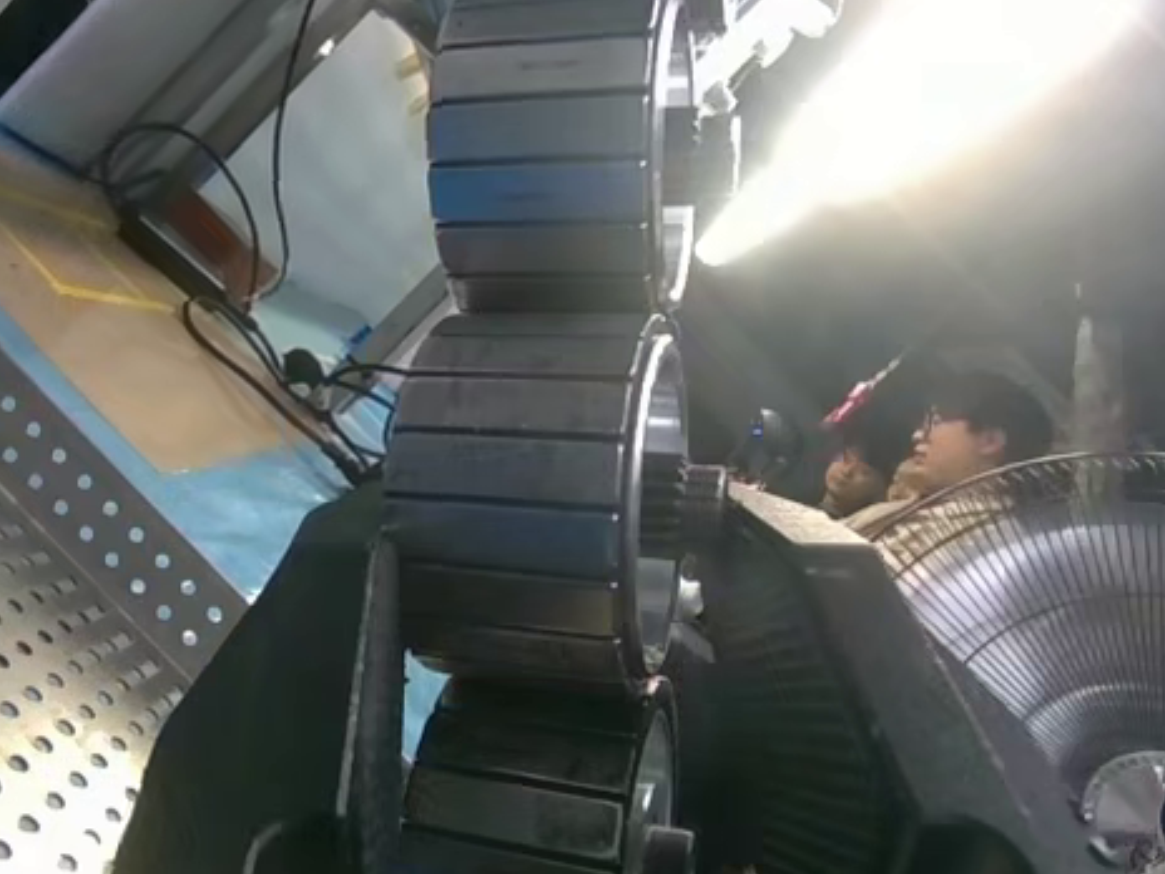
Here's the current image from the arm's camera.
The upended roller at (538, 433) — how wide is it in reality, in inches? Answer: Just about 1.2 inches.
I need the actual distance from the metal roller at (561, 84) to the upended roller at (538, 433), not the on-screen one. (Unit: inches) Answer: The distance is about 1.4 inches.
What depth would a depth sensor at the camera report for the metal roller at (561, 84), in inches? Answer: The metal roller at (561, 84) sits about 3.7 inches away.
